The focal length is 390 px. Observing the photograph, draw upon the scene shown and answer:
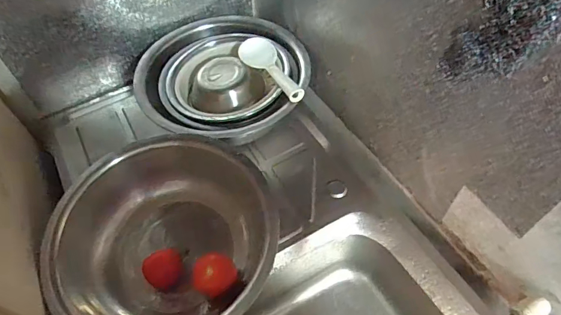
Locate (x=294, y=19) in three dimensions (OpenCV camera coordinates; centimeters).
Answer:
(2.8, -27.8, 78.2)

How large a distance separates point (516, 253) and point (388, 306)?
28.2 centimetres

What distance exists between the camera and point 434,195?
62.9 cm

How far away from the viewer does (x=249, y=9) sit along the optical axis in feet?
3.110

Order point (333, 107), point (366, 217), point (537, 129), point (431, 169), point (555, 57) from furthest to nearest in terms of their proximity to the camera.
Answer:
point (333, 107), point (366, 217), point (431, 169), point (537, 129), point (555, 57)

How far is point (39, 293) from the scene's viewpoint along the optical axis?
500 millimetres

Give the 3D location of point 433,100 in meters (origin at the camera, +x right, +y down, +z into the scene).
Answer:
(0.207, -0.077, 0.532)

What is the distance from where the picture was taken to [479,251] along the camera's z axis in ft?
1.919

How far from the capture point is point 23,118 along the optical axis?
2.557 ft

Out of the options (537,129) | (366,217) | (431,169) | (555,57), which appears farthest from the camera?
(366,217)

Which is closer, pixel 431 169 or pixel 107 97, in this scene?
pixel 431 169

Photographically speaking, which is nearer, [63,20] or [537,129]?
[537,129]

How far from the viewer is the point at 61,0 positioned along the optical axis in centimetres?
69.1

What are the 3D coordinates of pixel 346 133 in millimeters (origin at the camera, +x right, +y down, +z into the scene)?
(131, -49, 782)

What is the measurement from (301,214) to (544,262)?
355 millimetres

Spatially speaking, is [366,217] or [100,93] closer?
[366,217]

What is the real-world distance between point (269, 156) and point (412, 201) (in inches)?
10.82

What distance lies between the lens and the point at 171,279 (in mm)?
610

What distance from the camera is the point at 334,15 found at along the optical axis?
65.1 cm

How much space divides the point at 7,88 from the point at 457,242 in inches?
34.18

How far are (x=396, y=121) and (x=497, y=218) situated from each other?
0.655 feet

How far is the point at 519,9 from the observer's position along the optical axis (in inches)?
13.86

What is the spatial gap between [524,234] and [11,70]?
0.893 meters
